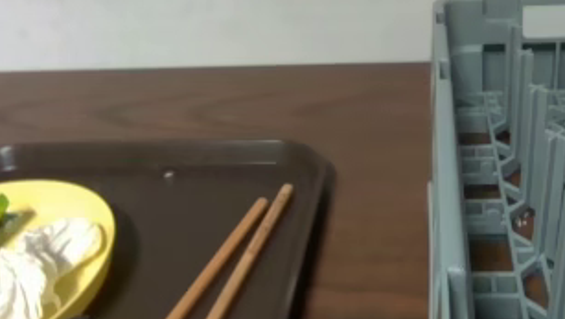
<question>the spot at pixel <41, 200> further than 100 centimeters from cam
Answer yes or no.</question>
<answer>No</answer>
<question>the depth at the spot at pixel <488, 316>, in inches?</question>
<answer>11.6 inches</answer>
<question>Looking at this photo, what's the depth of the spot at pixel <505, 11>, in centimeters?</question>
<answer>44.4 centimeters</answer>
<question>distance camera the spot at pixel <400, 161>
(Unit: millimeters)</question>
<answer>443 millimeters</answer>
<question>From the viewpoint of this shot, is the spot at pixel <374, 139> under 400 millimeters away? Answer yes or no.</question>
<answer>No</answer>
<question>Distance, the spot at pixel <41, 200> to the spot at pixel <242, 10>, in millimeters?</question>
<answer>271 millimeters</answer>
